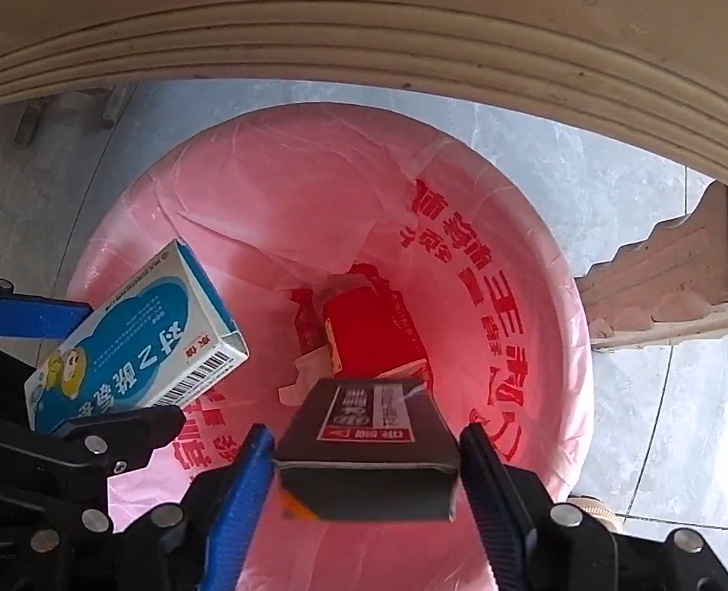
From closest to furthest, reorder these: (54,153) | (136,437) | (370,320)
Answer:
(136,437) → (370,320) → (54,153)

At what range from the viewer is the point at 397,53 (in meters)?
0.089

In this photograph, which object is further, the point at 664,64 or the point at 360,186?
the point at 360,186

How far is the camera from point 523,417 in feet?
0.631

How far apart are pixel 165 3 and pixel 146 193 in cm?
13.8

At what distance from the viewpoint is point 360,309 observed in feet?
1.224

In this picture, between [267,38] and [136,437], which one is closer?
[267,38]

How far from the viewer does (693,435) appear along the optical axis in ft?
1.241

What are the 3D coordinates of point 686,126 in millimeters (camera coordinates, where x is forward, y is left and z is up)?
(76, -76, 42)

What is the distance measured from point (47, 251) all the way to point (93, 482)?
2.011 feet

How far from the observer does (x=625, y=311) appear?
0.269 meters

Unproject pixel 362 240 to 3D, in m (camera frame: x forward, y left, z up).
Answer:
(0.307, 0.001, 0.039)

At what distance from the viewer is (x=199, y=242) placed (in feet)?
0.824

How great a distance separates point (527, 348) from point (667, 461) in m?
0.359

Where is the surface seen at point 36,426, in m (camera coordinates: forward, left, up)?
(0.146, 0.146, -0.055)

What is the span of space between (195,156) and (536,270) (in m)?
0.170

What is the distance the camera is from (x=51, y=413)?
0.146 meters

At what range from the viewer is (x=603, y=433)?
0.396 m

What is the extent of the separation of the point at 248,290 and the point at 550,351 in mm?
233

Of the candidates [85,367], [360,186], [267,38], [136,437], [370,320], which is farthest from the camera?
[370,320]

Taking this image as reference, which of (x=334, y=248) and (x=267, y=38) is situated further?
(x=334, y=248)

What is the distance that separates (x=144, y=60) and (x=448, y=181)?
0.459 ft

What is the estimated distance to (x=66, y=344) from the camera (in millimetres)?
156
